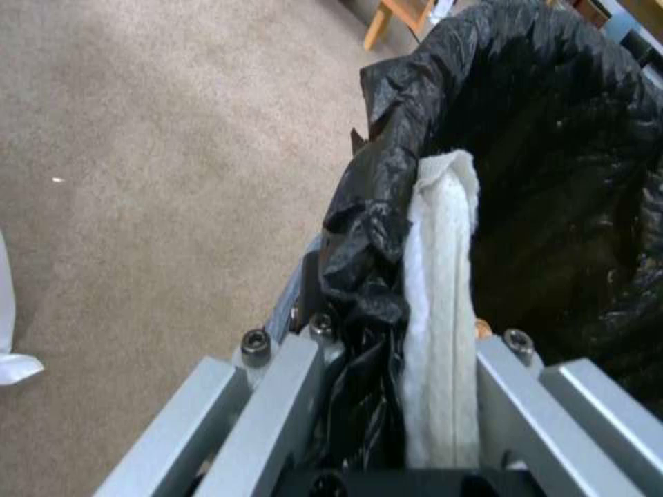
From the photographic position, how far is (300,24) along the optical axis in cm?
111.8

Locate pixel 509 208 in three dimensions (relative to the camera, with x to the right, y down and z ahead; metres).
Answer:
(0.108, -0.017, 0.203)

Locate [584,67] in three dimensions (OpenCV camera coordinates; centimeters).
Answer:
(11.4, -6.1, 15.0)

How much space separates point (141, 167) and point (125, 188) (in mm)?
47

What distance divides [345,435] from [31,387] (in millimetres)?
449

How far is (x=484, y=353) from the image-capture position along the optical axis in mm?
86

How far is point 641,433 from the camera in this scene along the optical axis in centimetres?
6.5

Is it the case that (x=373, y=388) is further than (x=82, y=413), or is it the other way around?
(x=82, y=413)

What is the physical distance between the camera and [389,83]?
0.382 feet

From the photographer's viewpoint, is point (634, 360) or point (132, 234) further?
point (132, 234)

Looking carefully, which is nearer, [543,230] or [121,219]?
[543,230]

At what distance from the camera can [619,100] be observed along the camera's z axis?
0.513 feet

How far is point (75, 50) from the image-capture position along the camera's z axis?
0.63 m

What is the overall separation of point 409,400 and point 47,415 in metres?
0.45

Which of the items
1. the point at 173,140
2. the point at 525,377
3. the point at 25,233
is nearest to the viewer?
the point at 525,377

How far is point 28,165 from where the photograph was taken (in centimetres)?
48.7

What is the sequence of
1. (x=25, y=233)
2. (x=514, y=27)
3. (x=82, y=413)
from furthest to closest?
(x=25, y=233), (x=82, y=413), (x=514, y=27)

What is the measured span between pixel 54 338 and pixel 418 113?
48.3 centimetres

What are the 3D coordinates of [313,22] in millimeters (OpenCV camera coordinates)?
(-58, -587, 1171)

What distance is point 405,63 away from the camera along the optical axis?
12.0 centimetres

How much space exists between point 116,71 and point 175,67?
11.9 cm

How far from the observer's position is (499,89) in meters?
0.15

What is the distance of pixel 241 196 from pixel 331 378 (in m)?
0.59
